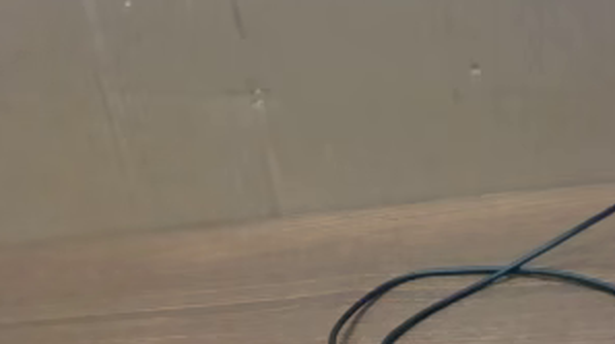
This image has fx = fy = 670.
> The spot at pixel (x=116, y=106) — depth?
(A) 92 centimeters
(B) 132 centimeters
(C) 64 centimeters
C
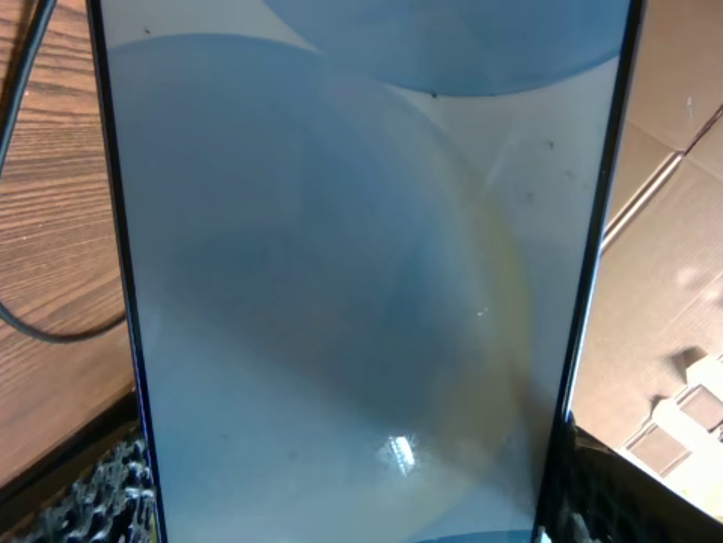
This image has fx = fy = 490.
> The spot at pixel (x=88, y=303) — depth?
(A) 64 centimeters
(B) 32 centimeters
B
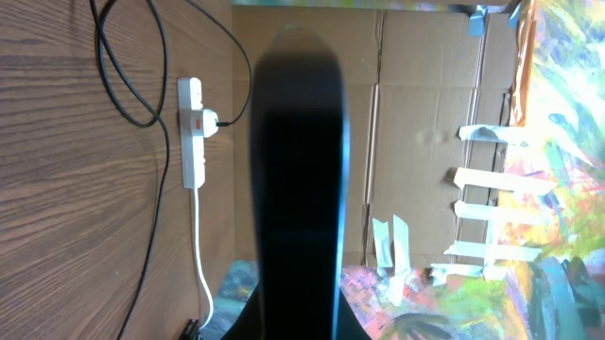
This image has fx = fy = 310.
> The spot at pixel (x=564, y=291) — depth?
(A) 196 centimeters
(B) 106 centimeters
B
